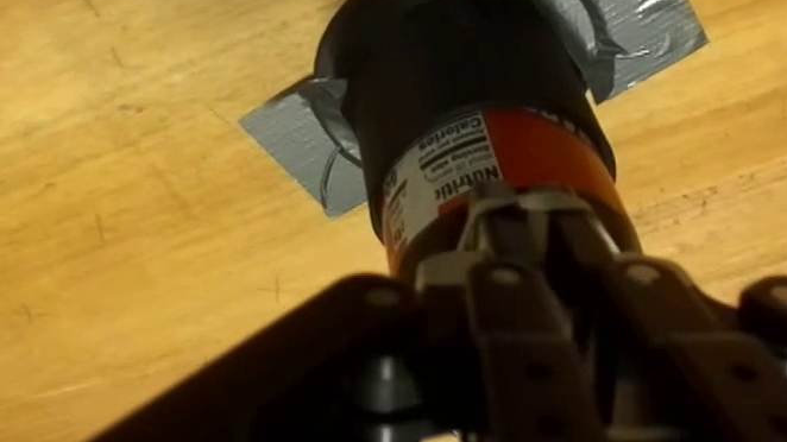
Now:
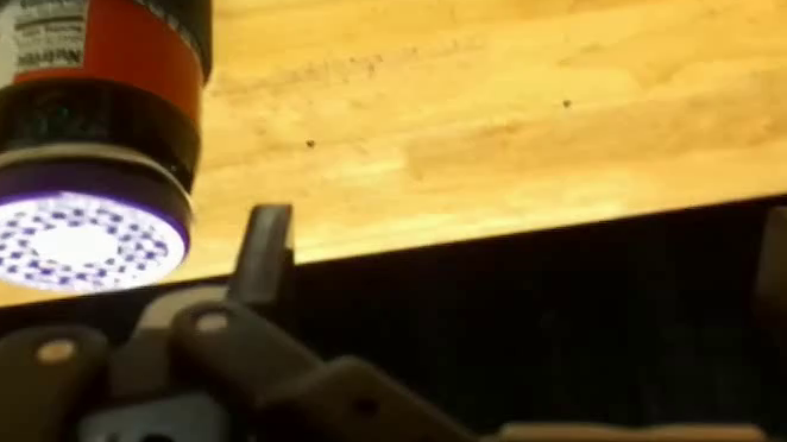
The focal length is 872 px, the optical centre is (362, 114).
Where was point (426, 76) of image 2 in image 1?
[762, 206]
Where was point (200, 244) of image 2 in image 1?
hidden
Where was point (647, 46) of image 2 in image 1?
out of view
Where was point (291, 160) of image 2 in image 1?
hidden
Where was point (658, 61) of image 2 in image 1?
out of view
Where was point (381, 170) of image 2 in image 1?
hidden
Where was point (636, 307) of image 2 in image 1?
out of view
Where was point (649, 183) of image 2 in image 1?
out of view
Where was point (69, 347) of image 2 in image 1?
on the gripper
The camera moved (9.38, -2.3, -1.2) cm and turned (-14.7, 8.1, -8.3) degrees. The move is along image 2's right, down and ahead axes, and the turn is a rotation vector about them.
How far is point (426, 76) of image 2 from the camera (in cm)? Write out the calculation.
Match in image 1: (762, 206)
Lens distortion: small
Corrected for the turn = (762, 206) rotated by (14.7, -8.1, 8.3) degrees = (620, 28)
Shift in x = 620 − 426 = 194 px
Pixels from centre = 620 − 362 = 258 px
Depth = (focal length × move right − pixels from centre × move ahead) / shift = (872 × 9.38 − 258 × (-1.2)) / 194 = (8179.36 − (-309.6)) / 194 = 8488.96 / 194 = 43.8 cm
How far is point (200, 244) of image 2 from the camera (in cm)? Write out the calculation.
Match in image 1: hidden, so can't triangulate
Depth ≈ 56.4 cm
